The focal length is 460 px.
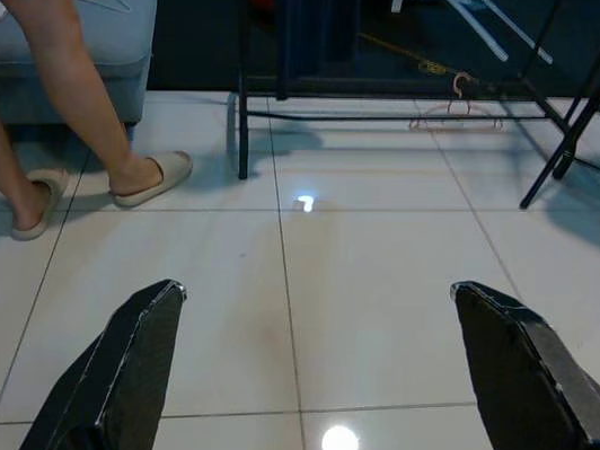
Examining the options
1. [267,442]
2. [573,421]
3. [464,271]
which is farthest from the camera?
[464,271]

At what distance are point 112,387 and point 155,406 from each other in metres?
0.020

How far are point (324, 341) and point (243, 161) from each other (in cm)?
52.7

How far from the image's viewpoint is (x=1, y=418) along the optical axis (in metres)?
0.758

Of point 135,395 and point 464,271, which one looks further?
point 464,271

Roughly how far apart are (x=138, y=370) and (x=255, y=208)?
1.088 m

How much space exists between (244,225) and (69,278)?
403mm

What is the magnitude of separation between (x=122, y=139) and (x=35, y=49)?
23.7 centimetres

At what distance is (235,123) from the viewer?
1.418m

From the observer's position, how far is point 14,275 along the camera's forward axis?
948 millimetres

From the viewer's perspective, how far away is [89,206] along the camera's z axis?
3.634 ft

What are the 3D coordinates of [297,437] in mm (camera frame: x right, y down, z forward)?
(-5, 369, 790)

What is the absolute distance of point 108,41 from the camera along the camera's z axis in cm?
103.2

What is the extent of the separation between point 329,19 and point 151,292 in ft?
3.703

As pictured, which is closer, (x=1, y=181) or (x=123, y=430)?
(x=123, y=430)

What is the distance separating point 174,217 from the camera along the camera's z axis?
1.115 meters

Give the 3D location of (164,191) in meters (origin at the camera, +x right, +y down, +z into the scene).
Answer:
(-0.344, -0.086, 1.166)

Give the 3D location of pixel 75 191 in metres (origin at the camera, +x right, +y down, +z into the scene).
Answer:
(-0.562, -0.085, 1.140)

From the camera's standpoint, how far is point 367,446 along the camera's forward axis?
793mm

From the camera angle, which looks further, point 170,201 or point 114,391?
point 170,201

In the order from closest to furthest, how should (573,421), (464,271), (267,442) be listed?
1. (573,421)
2. (267,442)
3. (464,271)

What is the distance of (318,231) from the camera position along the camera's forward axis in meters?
1.125

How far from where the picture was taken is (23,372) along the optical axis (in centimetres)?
81.2
